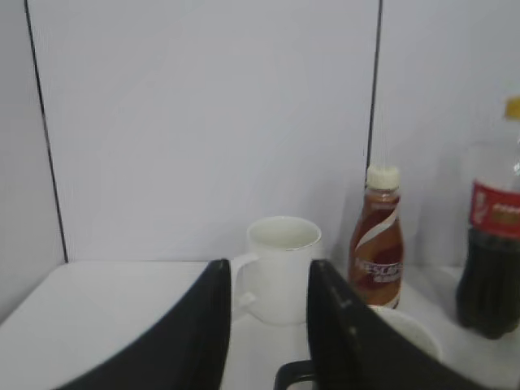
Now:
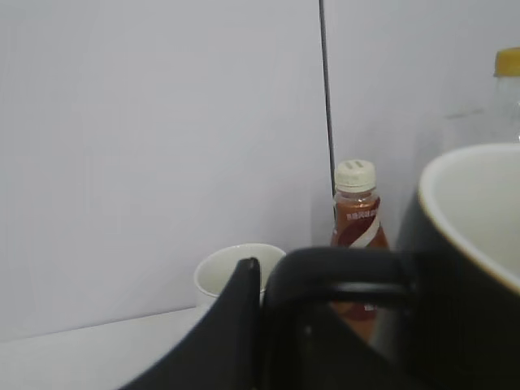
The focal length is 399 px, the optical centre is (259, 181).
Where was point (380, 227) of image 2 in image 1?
[397, 219]
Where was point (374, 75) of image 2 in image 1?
[414, 100]
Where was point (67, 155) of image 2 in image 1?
[166, 126]
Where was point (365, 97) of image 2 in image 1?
[404, 117]
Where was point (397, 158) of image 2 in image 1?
[424, 170]
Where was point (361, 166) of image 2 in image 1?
[388, 169]
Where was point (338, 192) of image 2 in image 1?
[368, 186]
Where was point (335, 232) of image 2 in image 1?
[360, 217]
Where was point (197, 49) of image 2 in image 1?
[277, 60]
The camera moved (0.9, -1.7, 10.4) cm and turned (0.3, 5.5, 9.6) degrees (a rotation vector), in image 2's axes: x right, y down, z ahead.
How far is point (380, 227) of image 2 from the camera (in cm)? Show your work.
In image 1: (397, 219)
Lens distortion: small
Corrected for the turn = (397, 219) rotated by (-0.3, -5.5, -9.6) degrees = (360, 200)
Shift in y = 200 − 227 = -27 px
Pixels from centre = 200 − 181 = 19 px
Depth = (focal length × move down − pixels from centre × move ahead) / shift = (399 × (-1.7) − 19 × 10.4) / (-27) = (-678.3 − 197.6) / (-27) = -875.9 / (-27) = 32.4 cm
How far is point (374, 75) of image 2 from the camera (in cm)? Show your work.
In image 1: (414, 100)
Lens distortion: small
Corrected for the turn = (414, 100) rotated by (-0.3, -5.5, -9.6) degrees = (357, 84)
Shift in x = 357 − 374 = -17 px
Pixels from centre = 357 − 259 = 98 px
Depth = (focal length × move right − pixels from centre × move ahead) / shift = (399 × 0.9 − 98 × 10.4) / (-17) = (359.1 − 1019.2) / (-17) = -660.1 / (-17) = 38.8 cm
